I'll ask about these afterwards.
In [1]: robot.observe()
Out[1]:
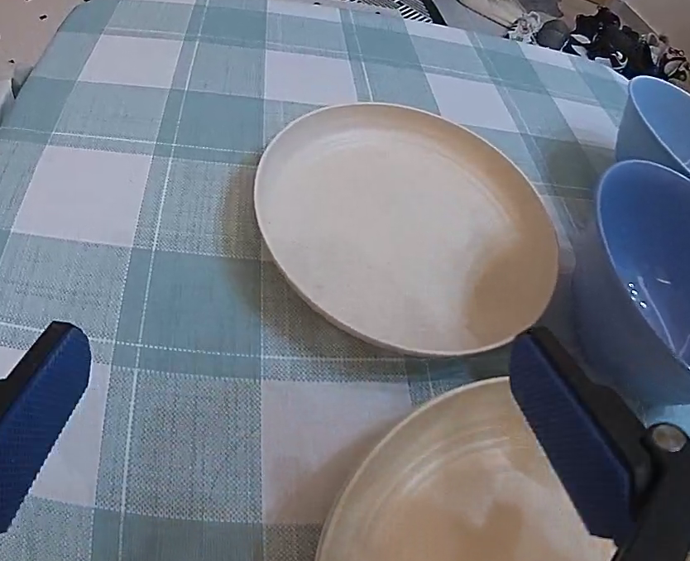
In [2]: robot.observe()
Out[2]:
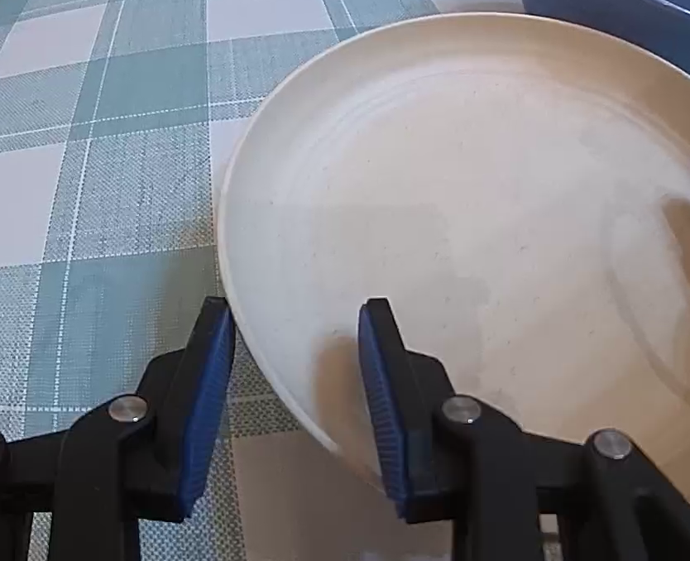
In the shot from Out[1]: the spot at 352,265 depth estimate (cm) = 37.8
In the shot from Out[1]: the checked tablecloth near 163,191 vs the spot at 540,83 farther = spot at 540,83
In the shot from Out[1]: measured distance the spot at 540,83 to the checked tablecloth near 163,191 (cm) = 52.5
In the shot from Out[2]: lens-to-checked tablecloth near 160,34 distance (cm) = 34.2
